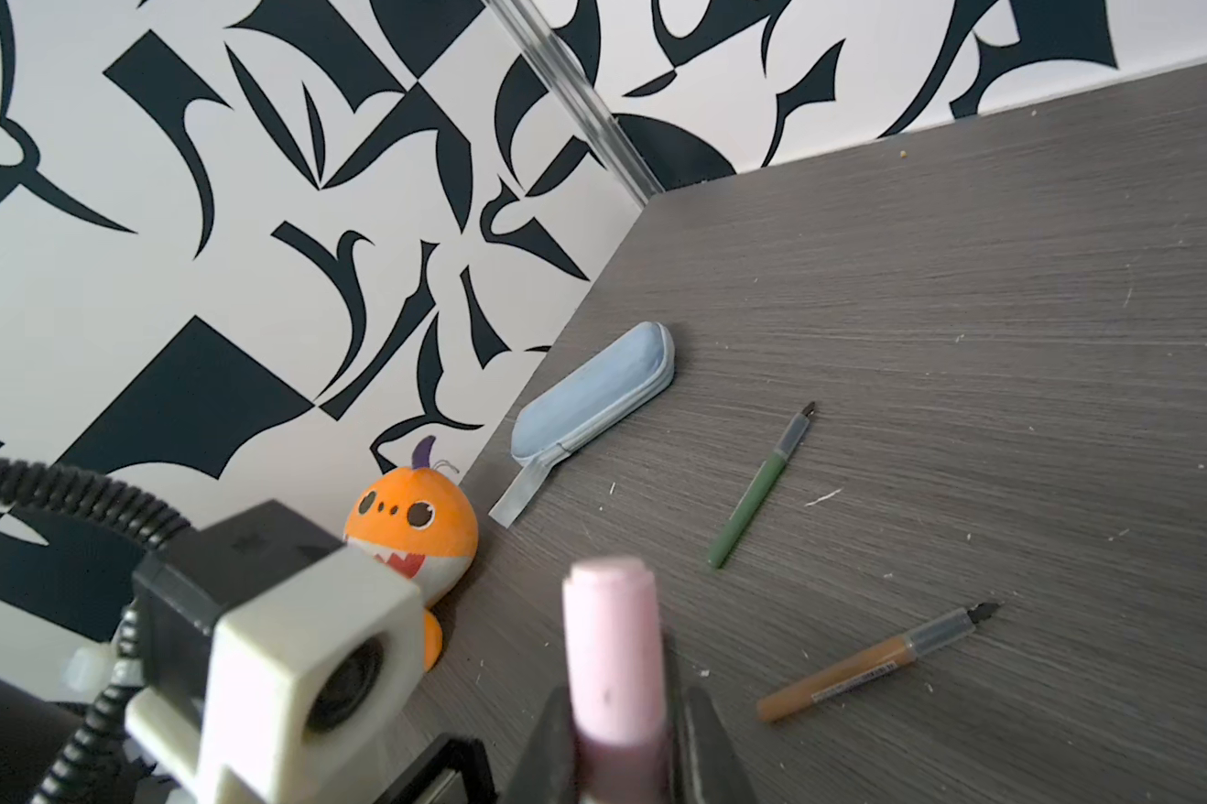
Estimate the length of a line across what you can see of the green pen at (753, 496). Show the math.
True size ~ 12.1 cm
Opposite edges: (711, 565), (813, 402)
Apparent size = sqrt((813 - 711)**2 + (565 - 402)**2) = 192 px
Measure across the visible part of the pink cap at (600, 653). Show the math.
True size ~ 1.3 cm
Opposite edges: (567, 657), (662, 648)
Apparent size = sqrt((662 - 567)**2 + (657 - 648)**2) = 95 px
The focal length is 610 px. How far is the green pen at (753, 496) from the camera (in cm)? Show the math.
Depth = focal length * true size / apparent size = 610 * 12.1 / 192 = 38.4 cm
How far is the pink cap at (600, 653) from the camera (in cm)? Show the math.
Depth = focal length * true size / apparent size = 610 * 1.3 / 95 = 8.3 cm
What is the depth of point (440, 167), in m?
0.71
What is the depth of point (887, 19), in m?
0.52
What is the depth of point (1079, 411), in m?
0.30
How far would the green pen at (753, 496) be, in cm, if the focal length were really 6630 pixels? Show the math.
Depth = focal length * true size / apparent size = 6630 * 12.1 / 192 = 417.8 cm
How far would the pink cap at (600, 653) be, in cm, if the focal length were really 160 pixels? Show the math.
Depth = focal length * true size / apparent size = 160 * 1.3 / 95 = 2.2 cm
